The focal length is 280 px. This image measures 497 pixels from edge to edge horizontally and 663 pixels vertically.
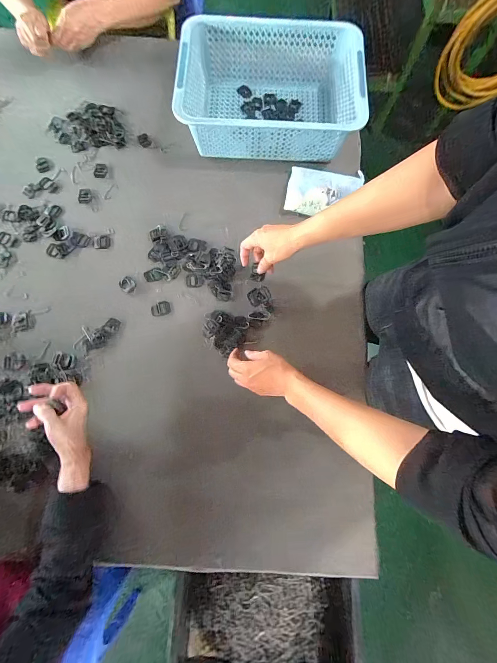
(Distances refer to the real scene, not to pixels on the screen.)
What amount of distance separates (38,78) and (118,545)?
1084 millimetres

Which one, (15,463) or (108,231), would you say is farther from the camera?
(108,231)

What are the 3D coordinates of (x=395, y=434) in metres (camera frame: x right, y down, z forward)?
(0.152, 0.106, 0.294)

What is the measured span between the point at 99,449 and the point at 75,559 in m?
0.163

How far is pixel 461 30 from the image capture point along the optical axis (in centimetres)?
105.5

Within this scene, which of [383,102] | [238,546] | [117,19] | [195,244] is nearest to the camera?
[238,546]

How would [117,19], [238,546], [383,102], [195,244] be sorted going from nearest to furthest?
[238,546], [195,244], [117,19], [383,102]

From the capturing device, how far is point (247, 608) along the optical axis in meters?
0.542

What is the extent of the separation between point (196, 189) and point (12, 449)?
0.648m

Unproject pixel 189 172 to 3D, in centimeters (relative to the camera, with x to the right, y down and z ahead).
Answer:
(-13.8, -37.2, 66.3)

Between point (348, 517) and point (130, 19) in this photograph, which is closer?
point (348, 517)

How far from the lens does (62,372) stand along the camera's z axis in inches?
21.68

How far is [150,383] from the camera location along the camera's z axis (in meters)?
0.535

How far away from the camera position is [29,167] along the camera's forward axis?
68.7cm

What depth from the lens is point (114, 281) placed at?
600mm

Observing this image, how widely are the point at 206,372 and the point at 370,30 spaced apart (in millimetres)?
2375

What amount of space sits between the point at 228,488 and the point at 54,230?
2.136ft

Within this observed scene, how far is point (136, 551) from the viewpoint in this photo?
49.2cm

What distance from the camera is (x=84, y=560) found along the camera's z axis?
0.459m

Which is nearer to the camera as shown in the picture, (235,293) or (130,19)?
(235,293)

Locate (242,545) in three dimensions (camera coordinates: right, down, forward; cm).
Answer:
(-1.0, 37.3, 49.5)

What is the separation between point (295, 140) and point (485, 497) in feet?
2.221

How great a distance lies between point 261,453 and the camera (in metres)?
0.532
